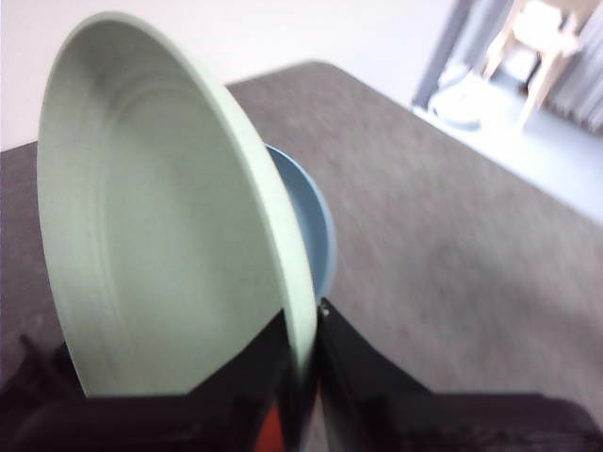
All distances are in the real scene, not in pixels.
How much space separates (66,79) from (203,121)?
7.3cm

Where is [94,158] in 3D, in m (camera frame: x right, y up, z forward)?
(-0.101, 0.032, 0.204)

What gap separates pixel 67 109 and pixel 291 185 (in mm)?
216

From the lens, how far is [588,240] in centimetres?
68.1

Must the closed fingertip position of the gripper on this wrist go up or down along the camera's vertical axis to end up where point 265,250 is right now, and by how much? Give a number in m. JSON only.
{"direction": "up", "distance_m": 0.018}

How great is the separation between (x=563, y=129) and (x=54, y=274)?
3.146 m

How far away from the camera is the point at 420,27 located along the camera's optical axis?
1.265 meters

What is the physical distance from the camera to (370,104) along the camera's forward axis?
845 millimetres

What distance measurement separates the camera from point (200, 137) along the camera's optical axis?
160 millimetres

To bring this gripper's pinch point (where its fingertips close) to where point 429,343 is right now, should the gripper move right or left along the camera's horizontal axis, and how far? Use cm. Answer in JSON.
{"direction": "right", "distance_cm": 13.8}

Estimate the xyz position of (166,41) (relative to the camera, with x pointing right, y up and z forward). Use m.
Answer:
(-0.041, 0.053, 0.123)

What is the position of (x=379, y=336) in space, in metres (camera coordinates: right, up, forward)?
(0.080, -0.125, 0.484)

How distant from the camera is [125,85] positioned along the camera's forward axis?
6.86 inches

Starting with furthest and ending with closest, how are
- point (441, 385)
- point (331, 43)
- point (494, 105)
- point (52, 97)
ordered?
point (494, 105), point (331, 43), point (441, 385), point (52, 97)

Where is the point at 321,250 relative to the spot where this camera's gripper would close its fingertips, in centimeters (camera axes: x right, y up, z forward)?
(1.2, 0.6, 23.8)

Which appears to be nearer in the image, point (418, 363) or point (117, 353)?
point (117, 353)

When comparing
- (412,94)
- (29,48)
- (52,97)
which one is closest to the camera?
(52,97)

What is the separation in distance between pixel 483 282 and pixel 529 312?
6.4cm

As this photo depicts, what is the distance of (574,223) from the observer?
705mm

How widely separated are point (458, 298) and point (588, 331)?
173 millimetres

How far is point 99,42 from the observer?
16.4 cm

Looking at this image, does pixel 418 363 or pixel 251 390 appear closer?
pixel 251 390

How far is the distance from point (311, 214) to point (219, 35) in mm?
481

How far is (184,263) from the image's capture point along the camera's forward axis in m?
0.184

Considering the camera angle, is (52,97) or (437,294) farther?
(437,294)

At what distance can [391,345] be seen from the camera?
1.572ft

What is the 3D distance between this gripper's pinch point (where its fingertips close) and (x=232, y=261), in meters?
0.045
